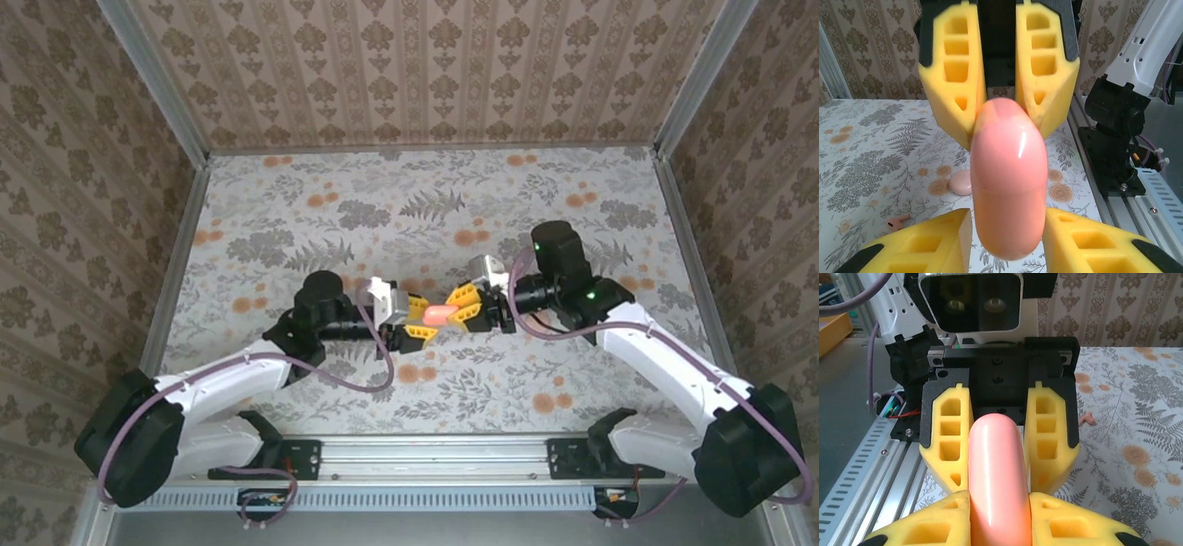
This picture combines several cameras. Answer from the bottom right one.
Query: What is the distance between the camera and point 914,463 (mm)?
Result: about 395 mm
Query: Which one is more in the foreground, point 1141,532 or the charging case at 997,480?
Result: the charging case at 997,480
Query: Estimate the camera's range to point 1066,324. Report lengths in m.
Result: about 0.703 m
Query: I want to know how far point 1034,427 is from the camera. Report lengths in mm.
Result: about 133 mm
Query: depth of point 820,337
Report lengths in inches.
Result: about 25.0 in
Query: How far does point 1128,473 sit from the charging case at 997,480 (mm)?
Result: about 350 mm
